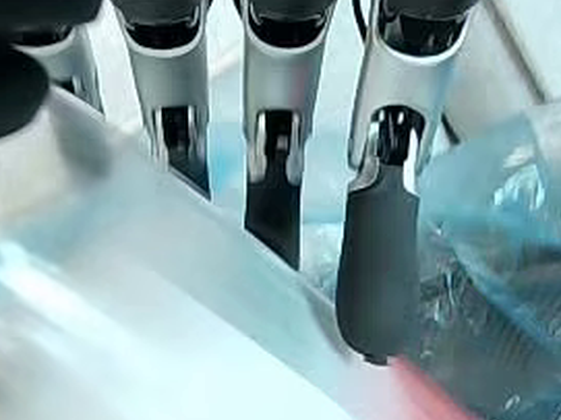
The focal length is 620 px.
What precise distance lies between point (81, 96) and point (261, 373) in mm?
64

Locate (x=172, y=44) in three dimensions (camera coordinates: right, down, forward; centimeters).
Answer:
(-2.1, -3.2, 12.0)

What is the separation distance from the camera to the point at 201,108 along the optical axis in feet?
0.469

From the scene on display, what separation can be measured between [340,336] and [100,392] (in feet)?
0.170

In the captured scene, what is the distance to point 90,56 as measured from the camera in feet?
0.396

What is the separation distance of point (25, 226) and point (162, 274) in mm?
24

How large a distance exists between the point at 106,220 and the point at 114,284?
0.011 meters

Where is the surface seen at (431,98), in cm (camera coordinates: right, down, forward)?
(2.9, -2.2, 12.3)

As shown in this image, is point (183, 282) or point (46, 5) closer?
point (46, 5)

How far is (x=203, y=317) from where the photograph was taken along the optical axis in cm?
10.9

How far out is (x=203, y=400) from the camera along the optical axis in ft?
0.349

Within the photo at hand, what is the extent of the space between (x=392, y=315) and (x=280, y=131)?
4.8 cm

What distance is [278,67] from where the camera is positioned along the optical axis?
12.9 centimetres

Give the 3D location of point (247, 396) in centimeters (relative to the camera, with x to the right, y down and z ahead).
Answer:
(-0.6, 3.3, 11.0)

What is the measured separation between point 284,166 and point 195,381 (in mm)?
61

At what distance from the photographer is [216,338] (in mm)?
109

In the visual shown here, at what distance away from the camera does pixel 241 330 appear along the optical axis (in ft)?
0.366

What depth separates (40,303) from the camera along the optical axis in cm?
9.4

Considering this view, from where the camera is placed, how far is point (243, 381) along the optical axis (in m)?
0.110
